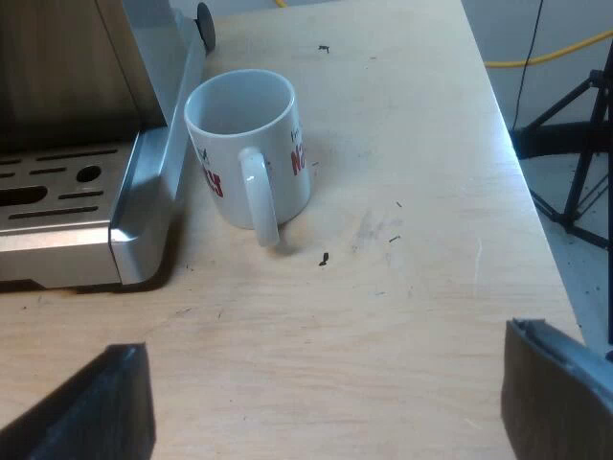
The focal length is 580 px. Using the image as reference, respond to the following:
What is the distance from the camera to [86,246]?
1.325 feet

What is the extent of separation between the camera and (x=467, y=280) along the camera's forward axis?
1.352 feet

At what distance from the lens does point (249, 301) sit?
16.58 inches

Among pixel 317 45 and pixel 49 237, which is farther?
pixel 317 45

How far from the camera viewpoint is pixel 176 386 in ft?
1.25

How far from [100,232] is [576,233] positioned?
1.15 meters

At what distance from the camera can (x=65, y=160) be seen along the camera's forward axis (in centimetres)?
46.0

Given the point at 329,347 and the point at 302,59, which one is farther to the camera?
the point at 302,59

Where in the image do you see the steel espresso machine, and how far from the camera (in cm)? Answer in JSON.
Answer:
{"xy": [144, 220], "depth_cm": 41.4}

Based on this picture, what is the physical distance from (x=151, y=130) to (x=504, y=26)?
0.87 m

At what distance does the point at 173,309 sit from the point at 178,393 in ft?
0.22

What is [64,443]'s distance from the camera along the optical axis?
7.7cm

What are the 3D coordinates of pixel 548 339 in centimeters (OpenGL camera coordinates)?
(3.7, -1.6, -9.5)

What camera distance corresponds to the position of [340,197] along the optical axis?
48.2cm

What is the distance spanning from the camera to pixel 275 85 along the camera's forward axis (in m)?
0.44

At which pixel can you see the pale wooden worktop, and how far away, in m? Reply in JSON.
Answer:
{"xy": [412, 307], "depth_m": 0.402}

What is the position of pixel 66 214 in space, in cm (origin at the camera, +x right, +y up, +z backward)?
(-17.6, 1.9, -41.8)

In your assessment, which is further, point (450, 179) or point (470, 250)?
point (450, 179)
